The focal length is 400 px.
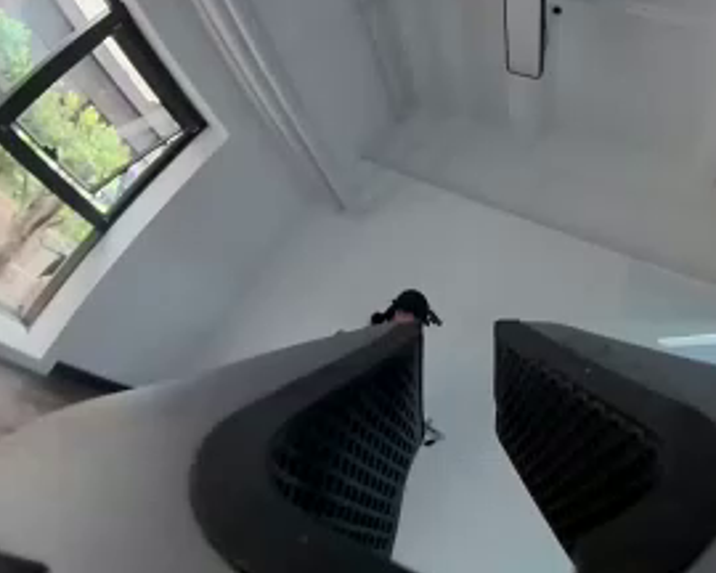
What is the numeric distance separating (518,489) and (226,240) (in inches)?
87.75

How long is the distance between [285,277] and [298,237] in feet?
1.045

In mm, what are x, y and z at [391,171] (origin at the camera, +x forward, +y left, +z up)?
(3050, -241, 882)

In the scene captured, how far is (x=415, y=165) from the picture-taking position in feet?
9.887

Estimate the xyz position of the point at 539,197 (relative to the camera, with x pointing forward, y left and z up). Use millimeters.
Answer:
(2559, -1251, 564)

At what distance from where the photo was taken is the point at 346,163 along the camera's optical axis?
3.116m

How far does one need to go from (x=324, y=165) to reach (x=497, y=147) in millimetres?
1373

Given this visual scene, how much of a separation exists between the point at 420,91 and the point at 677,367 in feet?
11.181

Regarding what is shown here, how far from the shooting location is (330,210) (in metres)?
3.077

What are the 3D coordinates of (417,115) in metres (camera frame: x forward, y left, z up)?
(3.224, -0.485, 1.456)

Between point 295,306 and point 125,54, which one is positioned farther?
point 295,306

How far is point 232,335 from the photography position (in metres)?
2.931

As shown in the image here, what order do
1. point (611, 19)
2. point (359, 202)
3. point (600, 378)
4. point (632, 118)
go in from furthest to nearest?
point (359, 202), point (632, 118), point (611, 19), point (600, 378)

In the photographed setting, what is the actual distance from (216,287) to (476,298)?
170.8 centimetres

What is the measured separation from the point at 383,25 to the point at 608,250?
2.256 meters

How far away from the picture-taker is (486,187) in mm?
2730

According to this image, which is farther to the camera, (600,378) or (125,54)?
(125,54)

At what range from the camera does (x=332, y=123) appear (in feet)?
9.037

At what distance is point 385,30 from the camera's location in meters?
2.526

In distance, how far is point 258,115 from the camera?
2.349 meters

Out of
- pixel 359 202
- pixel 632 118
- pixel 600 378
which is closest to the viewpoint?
pixel 600 378

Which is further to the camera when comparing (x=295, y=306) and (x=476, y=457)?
(x=295, y=306)

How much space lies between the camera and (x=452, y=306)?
248.4 centimetres
